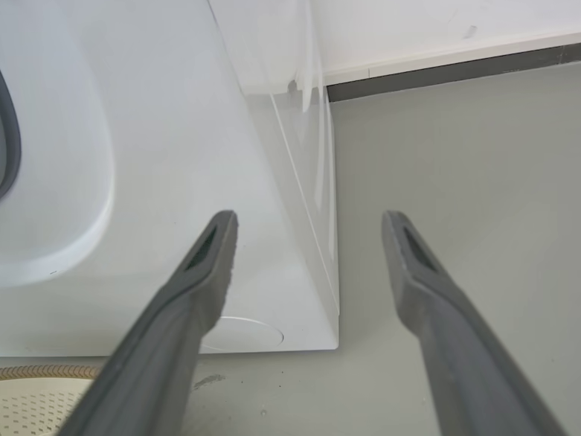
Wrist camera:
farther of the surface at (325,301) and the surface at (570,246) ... surface at (570,246)
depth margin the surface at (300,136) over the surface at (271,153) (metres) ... 0.12
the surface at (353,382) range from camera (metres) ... 0.45
